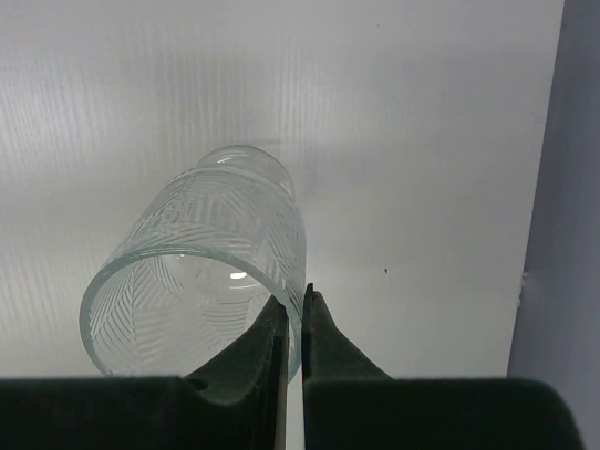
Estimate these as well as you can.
closest between the point at (355,323) and the point at (119,205):
the point at (119,205)
closest between the point at (545,337) and the point at (351,146):
the point at (351,146)
closest between the point at (547,170) and the point at (125,45):
the point at (125,45)
